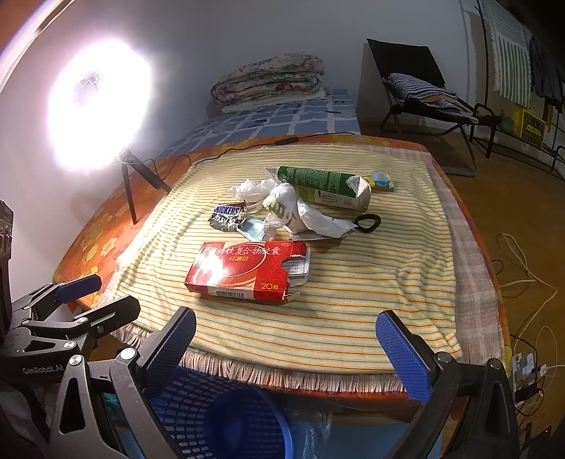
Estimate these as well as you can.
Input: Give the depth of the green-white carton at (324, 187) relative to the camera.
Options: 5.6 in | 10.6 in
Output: 10.6 in
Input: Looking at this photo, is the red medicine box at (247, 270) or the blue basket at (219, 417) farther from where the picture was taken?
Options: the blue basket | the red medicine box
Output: the blue basket
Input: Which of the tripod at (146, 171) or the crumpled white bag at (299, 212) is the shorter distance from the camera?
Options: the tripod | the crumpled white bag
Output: the crumpled white bag
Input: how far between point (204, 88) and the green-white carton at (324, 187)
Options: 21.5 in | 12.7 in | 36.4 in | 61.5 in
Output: 61.5 in
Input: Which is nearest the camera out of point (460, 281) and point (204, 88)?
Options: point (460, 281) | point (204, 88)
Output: point (460, 281)
